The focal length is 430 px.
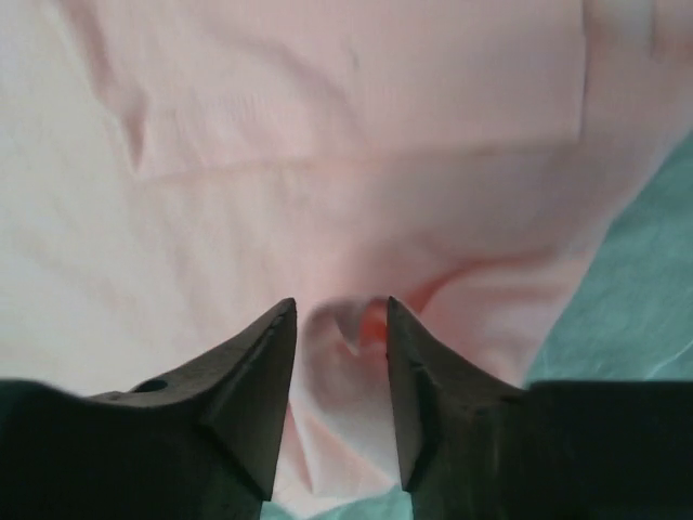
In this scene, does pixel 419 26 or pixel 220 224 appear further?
pixel 220 224

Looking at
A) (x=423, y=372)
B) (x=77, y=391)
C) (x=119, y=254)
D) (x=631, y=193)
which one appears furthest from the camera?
(x=77, y=391)

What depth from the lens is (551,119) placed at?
0.551 feet

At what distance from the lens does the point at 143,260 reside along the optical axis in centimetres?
20.8

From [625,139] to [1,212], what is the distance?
0.280 meters

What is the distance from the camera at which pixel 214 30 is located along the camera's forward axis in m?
0.163

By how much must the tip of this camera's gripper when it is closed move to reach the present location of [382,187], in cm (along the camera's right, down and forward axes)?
(1.7, -4.9, 3.5)

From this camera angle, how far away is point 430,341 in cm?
10.3

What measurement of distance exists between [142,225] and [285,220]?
69 millimetres

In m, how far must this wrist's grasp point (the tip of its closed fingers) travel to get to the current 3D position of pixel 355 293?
0.058

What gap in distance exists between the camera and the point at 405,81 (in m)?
0.166

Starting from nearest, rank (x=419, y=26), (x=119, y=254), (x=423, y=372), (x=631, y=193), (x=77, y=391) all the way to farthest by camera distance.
(x=423, y=372)
(x=419, y=26)
(x=631, y=193)
(x=119, y=254)
(x=77, y=391)

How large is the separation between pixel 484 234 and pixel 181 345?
0.546 ft

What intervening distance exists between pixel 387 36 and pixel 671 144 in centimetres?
11.9

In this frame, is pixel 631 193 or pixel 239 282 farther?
pixel 239 282

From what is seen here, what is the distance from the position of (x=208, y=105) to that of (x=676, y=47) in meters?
0.180

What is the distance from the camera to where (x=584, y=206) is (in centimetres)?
18.1

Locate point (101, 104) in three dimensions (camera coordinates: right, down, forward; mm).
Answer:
(-107, -64, 177)

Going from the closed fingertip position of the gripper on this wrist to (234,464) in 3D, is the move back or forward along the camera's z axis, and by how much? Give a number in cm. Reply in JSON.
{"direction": "back", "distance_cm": 7.4}

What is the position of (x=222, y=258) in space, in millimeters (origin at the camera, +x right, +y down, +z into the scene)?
(-64, 0, 204)

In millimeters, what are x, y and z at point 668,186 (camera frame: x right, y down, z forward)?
(131, -30, 176)

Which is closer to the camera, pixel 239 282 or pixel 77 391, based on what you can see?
pixel 239 282

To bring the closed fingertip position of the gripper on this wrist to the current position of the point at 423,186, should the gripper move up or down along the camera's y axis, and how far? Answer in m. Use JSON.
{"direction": "up", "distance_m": 0.049}

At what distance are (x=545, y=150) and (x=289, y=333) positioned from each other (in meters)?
0.126

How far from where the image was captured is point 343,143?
0.178 m

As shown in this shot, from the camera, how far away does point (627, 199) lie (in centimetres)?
17.9

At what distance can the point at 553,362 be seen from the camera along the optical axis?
0.216 meters
